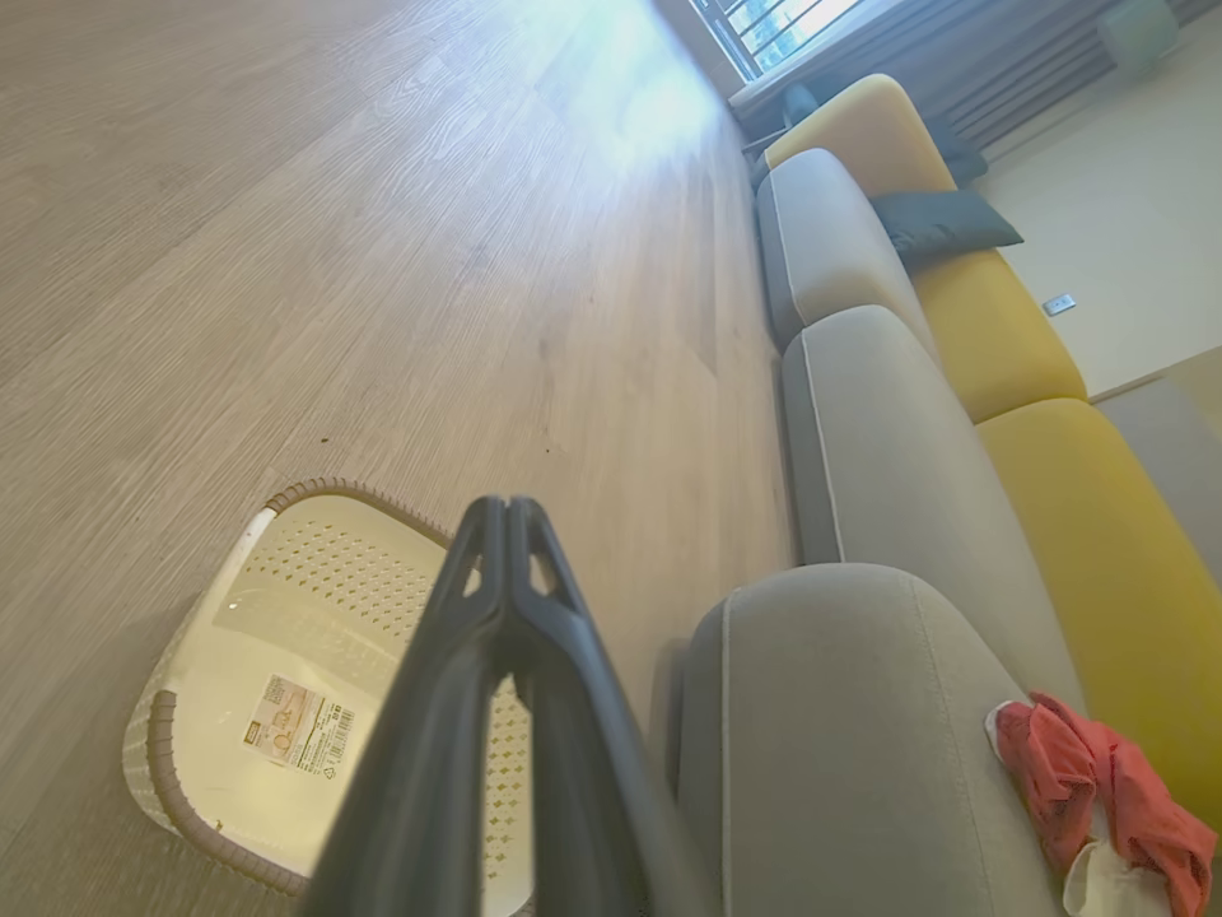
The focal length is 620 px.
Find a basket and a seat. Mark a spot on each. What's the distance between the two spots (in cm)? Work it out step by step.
Basket: pixel (223, 662), depth ≈ 46.3 cm
Seat: pixel (834, 739), depth ≈ 61.0 cm
Gap across the image ≈ 55.3 cm
Depth gap = 61.0 - 46.3 = 14.7 cm
Distance = √(gap across the image² + depth gap²) = √(55.3² + 14.7²) = 57.2 cm
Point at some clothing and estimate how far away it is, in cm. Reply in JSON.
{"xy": [1094, 791], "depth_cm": 49.9}
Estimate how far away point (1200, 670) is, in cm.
121.7
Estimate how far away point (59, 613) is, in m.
0.414
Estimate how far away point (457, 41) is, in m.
1.252
